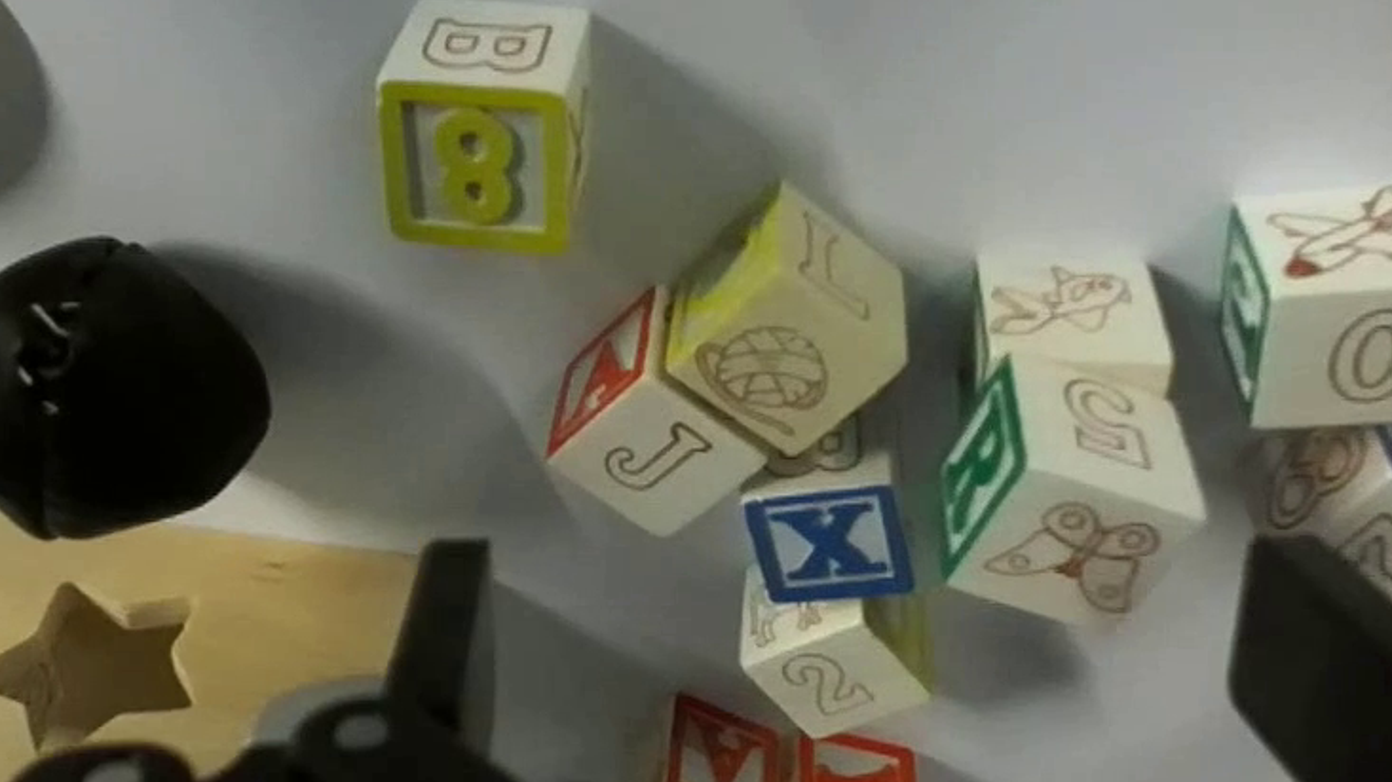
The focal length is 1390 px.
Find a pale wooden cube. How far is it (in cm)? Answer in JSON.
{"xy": [1347, 300], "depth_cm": 22.0}
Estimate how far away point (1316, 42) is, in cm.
22.6
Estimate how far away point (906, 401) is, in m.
0.281
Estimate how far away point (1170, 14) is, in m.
0.226
